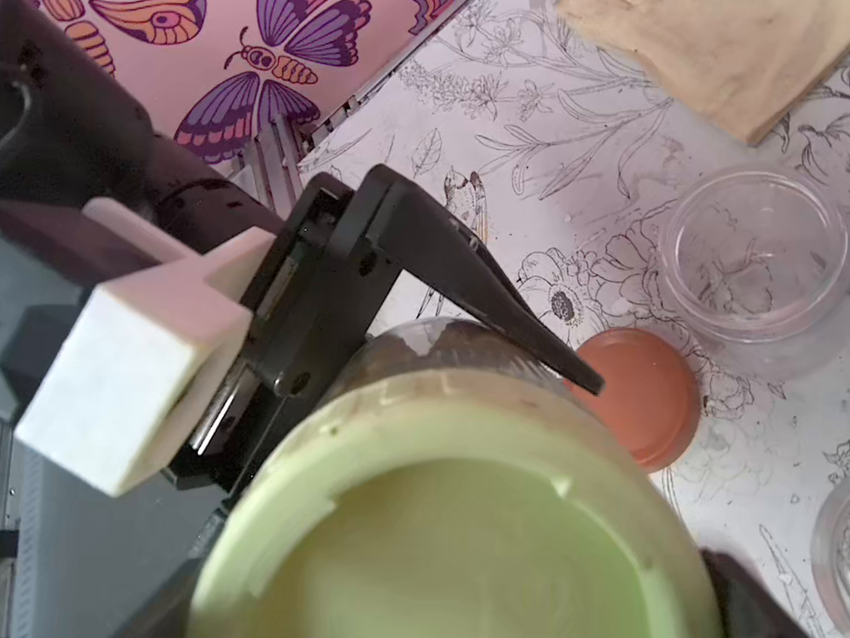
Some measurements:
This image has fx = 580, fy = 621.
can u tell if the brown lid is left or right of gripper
right
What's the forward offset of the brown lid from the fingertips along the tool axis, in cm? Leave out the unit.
21.3
